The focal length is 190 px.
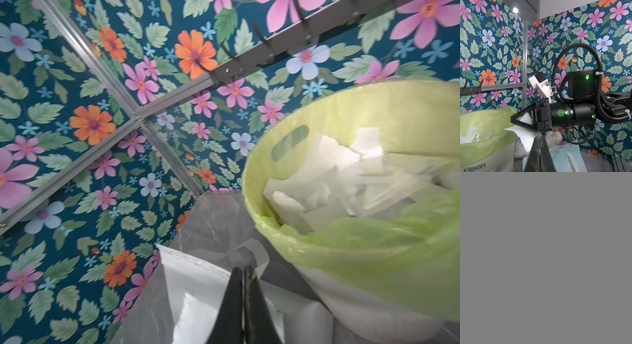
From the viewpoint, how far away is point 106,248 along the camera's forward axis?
2.112 feet

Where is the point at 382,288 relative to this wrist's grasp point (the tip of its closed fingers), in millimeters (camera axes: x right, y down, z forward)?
(96, 24, 29)

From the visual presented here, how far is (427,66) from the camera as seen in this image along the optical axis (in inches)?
12.65

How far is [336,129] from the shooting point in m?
0.330

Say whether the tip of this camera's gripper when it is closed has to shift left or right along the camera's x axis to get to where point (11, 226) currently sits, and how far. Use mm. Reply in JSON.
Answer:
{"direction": "left", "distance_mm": 501}

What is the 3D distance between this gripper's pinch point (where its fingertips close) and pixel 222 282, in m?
0.172

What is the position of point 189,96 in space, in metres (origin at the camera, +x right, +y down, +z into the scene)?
(-0.122, -0.218, 0.596)

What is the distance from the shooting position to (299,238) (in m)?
0.160

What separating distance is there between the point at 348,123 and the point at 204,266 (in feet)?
1.018

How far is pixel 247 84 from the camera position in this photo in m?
0.495

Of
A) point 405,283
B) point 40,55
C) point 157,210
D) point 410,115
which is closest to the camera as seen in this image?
point 405,283

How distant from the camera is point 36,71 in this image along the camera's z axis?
53.3 centimetres

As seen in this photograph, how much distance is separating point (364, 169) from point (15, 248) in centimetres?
77.6

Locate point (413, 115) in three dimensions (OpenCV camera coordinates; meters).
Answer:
(0.252, -0.073, 0.251)

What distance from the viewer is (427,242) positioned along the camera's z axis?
0.373ft

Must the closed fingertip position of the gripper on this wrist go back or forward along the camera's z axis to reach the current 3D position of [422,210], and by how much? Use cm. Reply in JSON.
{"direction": "forward", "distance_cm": 3.6}

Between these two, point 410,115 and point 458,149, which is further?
point 410,115

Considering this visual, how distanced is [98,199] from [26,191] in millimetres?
161

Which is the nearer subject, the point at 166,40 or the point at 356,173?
the point at 356,173

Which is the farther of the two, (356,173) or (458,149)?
(356,173)

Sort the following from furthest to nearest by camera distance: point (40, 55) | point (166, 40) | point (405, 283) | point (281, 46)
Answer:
point (40, 55)
point (166, 40)
point (281, 46)
point (405, 283)

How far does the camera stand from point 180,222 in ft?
2.878

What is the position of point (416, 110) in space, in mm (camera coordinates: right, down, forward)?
(250, -77, 245)

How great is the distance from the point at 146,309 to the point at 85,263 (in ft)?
0.722

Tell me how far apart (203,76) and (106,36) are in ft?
1.085

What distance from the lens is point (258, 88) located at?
1.614ft

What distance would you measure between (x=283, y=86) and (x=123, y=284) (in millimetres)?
762
